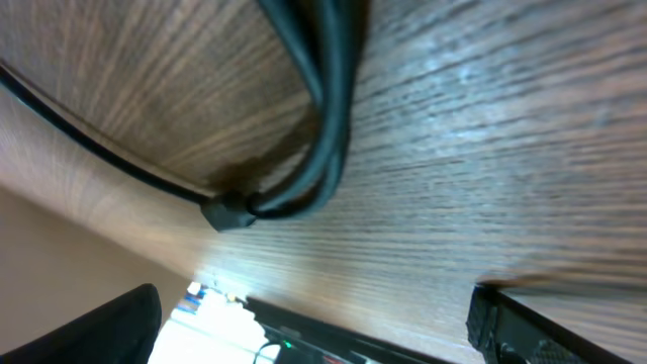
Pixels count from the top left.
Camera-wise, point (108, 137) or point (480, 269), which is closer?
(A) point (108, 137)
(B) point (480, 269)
B
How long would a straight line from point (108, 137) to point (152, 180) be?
20 millimetres.
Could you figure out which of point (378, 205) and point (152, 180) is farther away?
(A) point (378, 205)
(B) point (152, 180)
B
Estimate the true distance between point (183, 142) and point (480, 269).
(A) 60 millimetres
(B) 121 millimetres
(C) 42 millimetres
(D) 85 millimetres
D
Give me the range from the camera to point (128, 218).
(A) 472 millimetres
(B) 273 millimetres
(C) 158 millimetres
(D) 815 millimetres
B
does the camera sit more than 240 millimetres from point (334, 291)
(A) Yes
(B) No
B
